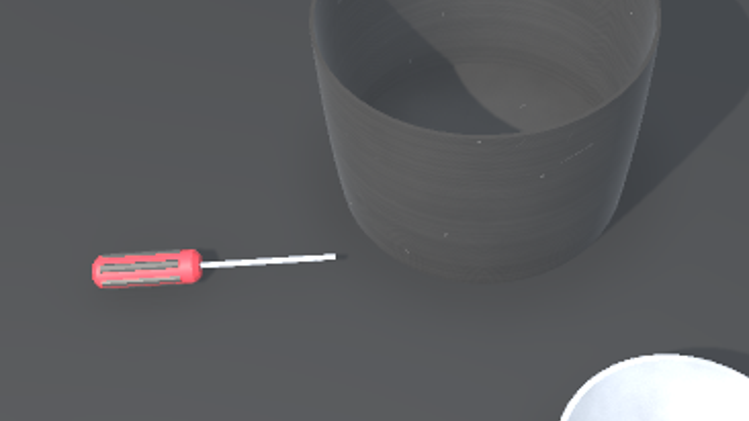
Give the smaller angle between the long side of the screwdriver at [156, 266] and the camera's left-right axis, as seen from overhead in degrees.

2

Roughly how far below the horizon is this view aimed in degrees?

54

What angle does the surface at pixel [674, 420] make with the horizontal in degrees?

53

